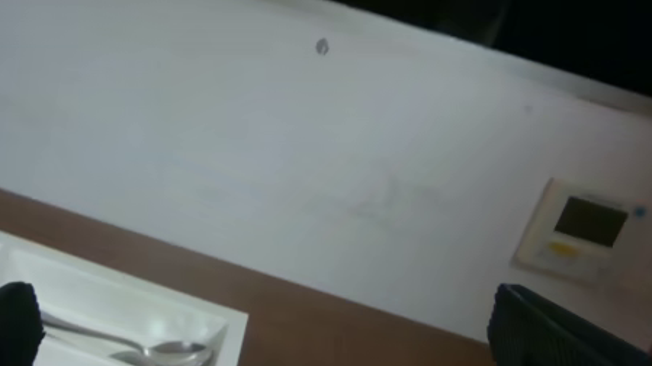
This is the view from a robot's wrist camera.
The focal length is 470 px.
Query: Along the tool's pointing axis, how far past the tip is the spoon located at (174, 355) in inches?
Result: 9.9 inches.
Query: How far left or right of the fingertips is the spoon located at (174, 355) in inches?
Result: Left: 3.3 inches.
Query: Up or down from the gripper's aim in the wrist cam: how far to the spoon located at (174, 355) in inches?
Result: Down: 12.4 inches.
